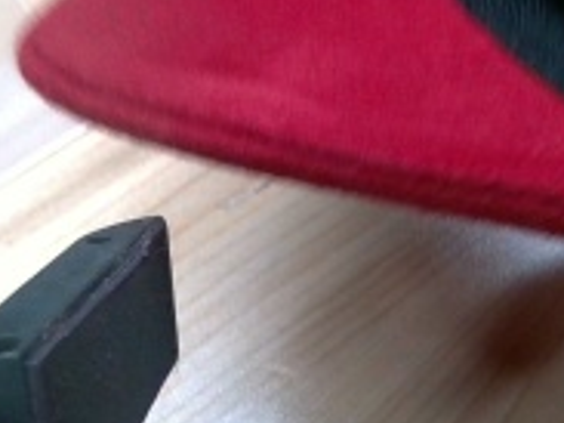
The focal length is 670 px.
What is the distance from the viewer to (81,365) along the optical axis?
75 mm

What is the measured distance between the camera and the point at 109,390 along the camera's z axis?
0.081 m

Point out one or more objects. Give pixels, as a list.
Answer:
- red cap [331,13]

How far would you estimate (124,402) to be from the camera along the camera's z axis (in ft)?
0.278

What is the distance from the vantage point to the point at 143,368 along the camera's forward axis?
3.55 inches

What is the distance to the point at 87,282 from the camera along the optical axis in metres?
0.080

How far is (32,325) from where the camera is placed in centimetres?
7.1
